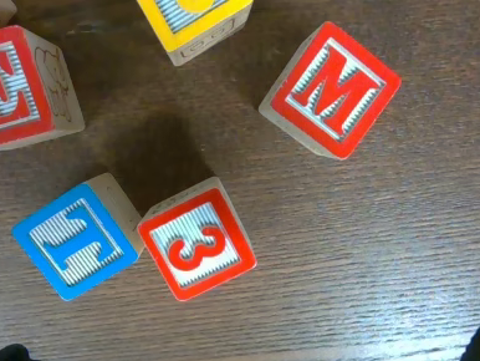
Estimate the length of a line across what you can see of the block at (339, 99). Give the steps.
Real size: about 3.2 cm
Endpoints: (288, 62), (372, 123)
Size in pixels = sqrt((372 - 288)^2 + (123 - 62)^2) = 104 px
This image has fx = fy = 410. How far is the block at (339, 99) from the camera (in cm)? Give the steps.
Distance = focal length * real size / size in pixels = 410 * 3.2 / 104 = 12.6 cm
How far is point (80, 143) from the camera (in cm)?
15.2
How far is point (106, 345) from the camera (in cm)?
17.2
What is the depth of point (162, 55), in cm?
14.6
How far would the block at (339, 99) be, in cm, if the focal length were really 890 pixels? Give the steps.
Distance = focal length * real size / size in pixels = 890 * 3.2 / 104 = 27.4 cm
